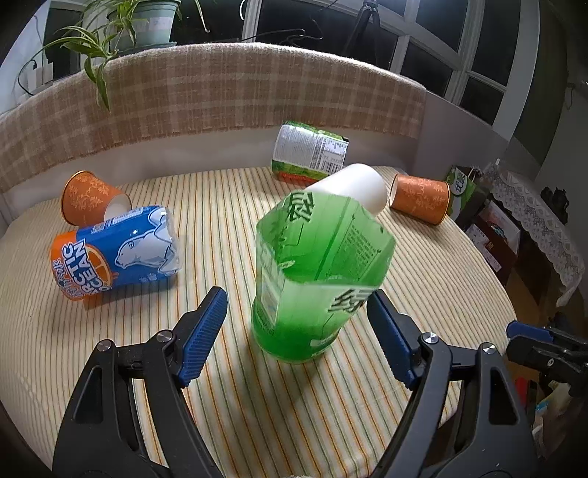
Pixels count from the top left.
I'd like the distance from the camera to the plaid blanket seen at (220, 92). [centimetres] Leave out the unit.
25.6
How far do you reckon the surface at (162, 79) is from the green-labelled cup seen at (312, 152) in centimetres? Leave out the unit.
23.0
Of the two, the green-labelled cup seen at (312, 152) and the surface at (410, 66), which is closest to the camera?
green-labelled cup seen at (312, 152)
Say whether the surface at (182, 364) sits closer to the lens than the surface at (383, 85) does.
Yes
Verify: the surface at (145, 92) has smaller depth from the camera than the surface at (348, 364).
No
